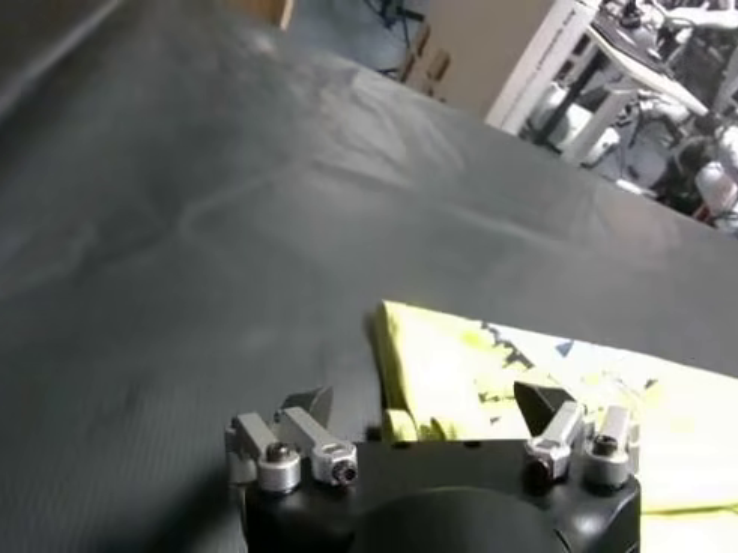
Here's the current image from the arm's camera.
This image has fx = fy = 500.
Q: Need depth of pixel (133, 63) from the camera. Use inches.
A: 15.2 inches
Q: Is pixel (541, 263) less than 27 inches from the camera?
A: Yes
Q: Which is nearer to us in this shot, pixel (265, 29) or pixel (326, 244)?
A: Pixel (326, 244)
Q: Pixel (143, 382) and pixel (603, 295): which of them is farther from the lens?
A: Pixel (603, 295)
